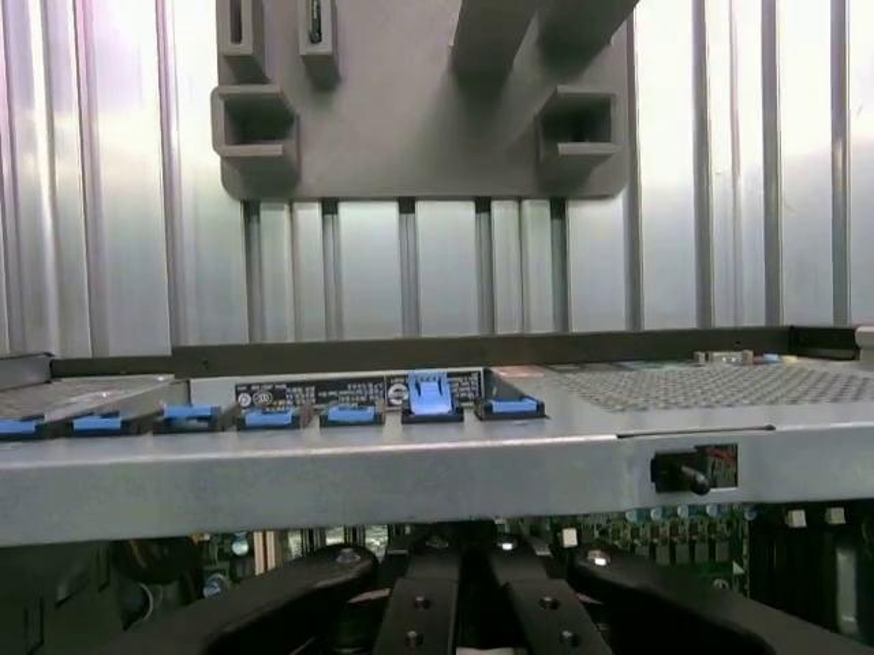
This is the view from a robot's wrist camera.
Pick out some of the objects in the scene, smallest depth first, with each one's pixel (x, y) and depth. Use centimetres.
silver metal server chassis: [579, 460]; 11.4 cm
green circuit board: [710, 543]; 27.2 cm

